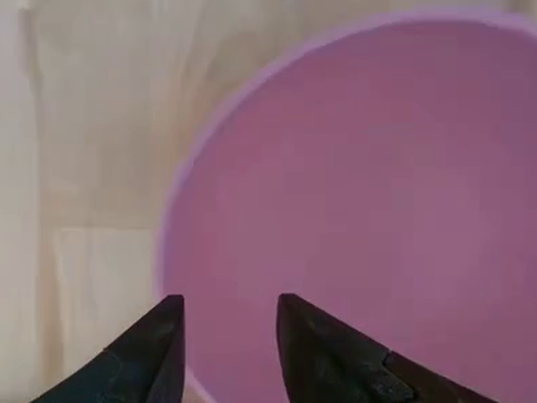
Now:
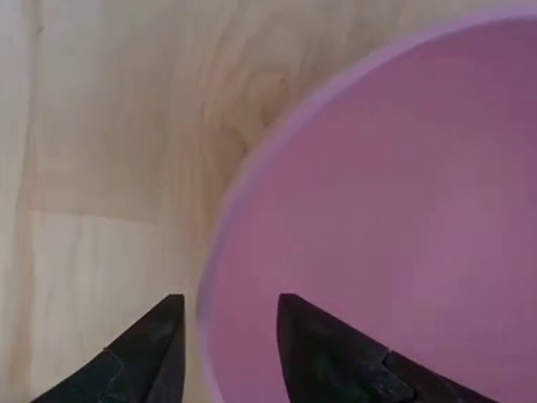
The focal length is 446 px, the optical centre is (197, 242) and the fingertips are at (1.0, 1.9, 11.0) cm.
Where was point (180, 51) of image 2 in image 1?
[153, 80]
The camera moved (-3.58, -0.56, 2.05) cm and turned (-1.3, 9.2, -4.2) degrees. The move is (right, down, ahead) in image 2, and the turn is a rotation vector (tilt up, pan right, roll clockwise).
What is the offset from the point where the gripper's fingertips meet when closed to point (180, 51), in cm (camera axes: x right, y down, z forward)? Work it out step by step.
In image 1: (153, 80)
Lens distortion: small
With the camera's turn undone = (153, 80) rotated by (1.3, -9.2, 4.2) degrees = (91, 58)
Parallax in x = 91 − 180 = -89 px
Pixels from centre = 91 − 197 = -106 px
Depth = (focal length × move right − pixels from centre × move ahead) / parallax = (446 × (-3.58) − (-106) × 2.05) / (-89) = (-1596.68 − (-217.3)) / (-89) = -1379.38 / (-89) = 15.5 cm
Right of the camera = (x − centre x) × depth / focal length = (180 − 197) × 15.5 / 446 = -0.6 cm
Down from the camera = (y − centre y) × depth / focal length = (51 − 242) × 15.5 / 446 = -6.6 cm
From the fingertips = (right, down, depth) − fingertips = (-0.6, -6.6, 15.5) − (1.0, 1.9, 11.0) = (-1.6, -8.5, 4.5) cm
Is that point where the fingertips would close? no
